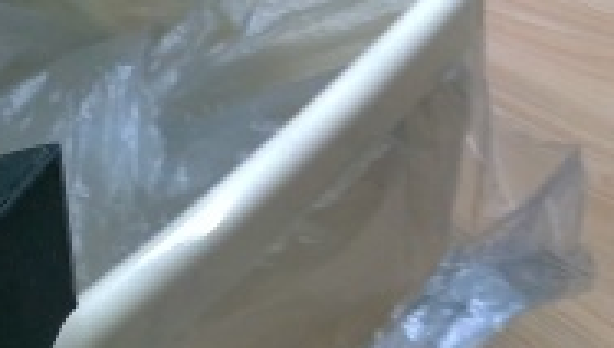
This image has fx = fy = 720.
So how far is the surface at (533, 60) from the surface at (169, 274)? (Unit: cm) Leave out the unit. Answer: 28
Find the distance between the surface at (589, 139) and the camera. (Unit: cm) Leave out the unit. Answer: 32
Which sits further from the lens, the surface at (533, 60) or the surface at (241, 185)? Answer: surface at (533, 60)
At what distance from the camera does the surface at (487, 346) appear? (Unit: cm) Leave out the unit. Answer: 27
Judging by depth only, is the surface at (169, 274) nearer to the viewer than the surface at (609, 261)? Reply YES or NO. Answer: YES.
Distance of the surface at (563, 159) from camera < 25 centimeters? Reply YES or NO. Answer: NO.
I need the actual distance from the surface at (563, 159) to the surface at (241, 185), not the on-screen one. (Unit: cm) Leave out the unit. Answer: 22
